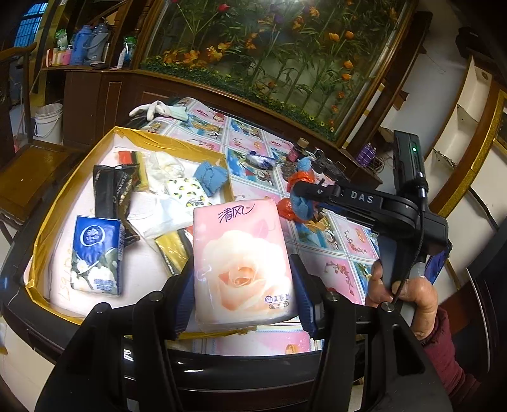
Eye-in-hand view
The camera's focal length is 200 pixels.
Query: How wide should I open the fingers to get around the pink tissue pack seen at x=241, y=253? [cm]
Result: roughly 5.1 cm
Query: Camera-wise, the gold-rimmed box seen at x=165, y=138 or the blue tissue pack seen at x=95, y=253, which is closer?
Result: That's the blue tissue pack.
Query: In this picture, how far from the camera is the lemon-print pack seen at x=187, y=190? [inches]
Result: Roughly 10.7 in from the viewpoint.
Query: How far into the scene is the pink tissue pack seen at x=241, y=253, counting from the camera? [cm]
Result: Maybe 10.3 cm.
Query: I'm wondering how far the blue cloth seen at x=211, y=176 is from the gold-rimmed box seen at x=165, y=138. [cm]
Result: ~12.6 cm
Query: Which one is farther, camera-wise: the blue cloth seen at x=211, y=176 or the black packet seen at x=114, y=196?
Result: The blue cloth is deeper.
